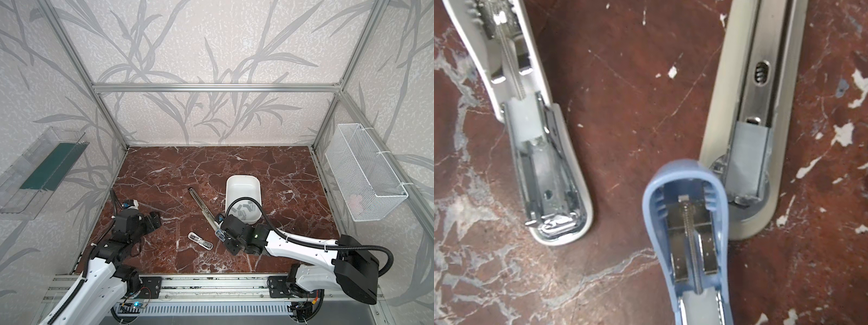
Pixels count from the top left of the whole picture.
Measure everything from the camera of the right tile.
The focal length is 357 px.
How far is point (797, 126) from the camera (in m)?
0.163
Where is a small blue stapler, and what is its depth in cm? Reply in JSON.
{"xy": [688, 226], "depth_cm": 13.1}
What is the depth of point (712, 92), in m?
0.166
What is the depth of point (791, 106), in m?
0.157
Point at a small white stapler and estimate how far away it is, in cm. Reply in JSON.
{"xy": [509, 95], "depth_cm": 15.0}
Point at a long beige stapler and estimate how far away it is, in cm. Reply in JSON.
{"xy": [773, 40], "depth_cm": 13.9}
